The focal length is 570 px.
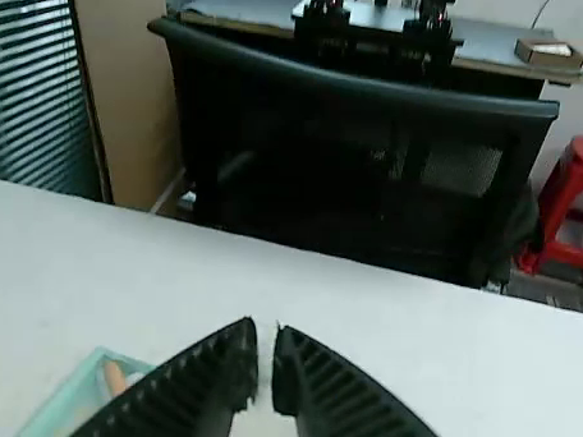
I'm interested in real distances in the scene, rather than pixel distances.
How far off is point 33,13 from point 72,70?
0.473ft

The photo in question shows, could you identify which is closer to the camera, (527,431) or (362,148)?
(527,431)

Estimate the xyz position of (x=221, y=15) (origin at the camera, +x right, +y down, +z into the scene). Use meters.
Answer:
(-0.183, -0.531, 1.541)

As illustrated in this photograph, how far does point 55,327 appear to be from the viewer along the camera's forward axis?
494mm

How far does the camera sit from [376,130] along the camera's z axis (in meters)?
0.635

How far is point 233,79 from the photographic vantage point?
0.657m

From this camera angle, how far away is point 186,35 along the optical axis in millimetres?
642

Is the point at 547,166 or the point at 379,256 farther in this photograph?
the point at 547,166

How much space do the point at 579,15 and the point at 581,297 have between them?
3.029 ft

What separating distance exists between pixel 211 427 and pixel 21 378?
1.307 feet

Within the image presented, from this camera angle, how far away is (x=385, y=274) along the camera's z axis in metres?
0.620

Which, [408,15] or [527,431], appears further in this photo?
[408,15]

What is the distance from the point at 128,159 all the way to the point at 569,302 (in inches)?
58.86

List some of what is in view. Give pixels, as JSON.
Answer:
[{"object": "black mesh chair", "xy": [382, 179]}]

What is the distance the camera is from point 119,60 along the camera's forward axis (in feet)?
4.112

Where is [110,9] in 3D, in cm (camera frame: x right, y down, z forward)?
(-36.9, -42.6, 120.0)

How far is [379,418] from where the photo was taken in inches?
4.00

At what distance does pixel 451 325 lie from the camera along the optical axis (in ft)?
1.836
